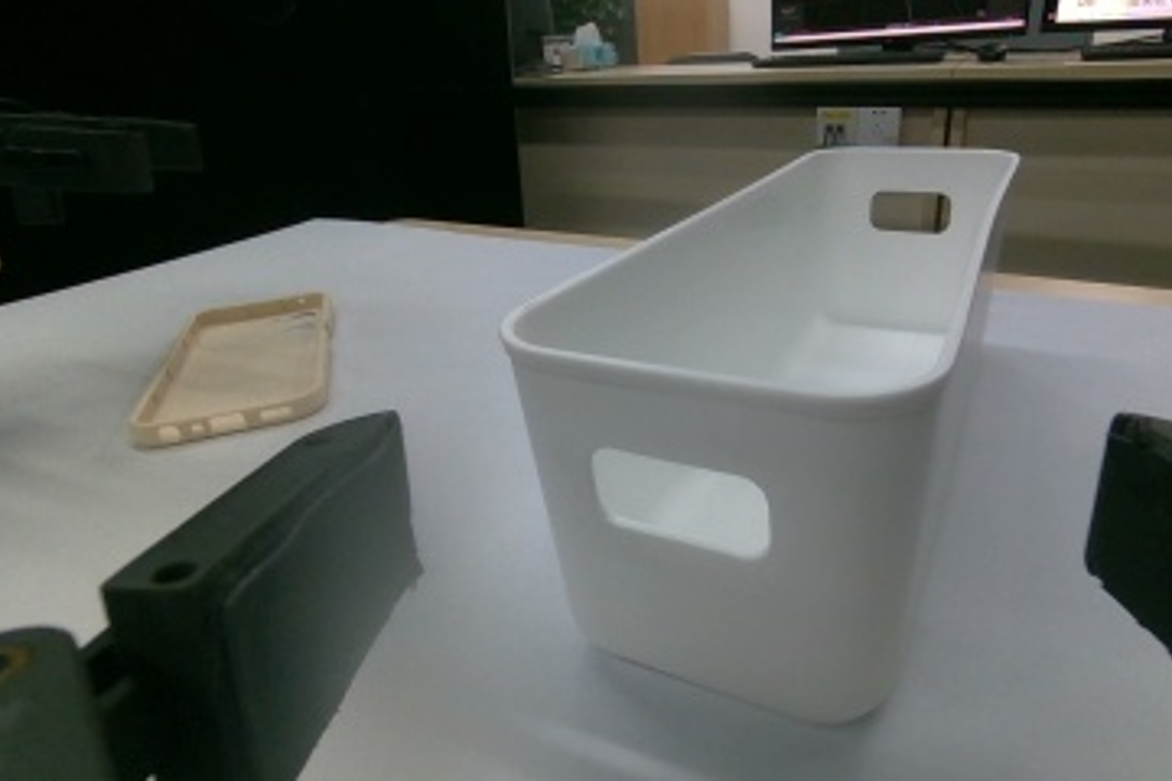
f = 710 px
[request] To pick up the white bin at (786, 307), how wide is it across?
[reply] The white bin at (786, 307): about 9.0 centimetres.
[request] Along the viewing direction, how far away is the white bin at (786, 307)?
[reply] Roughly 34.4 centimetres from the viewpoint.
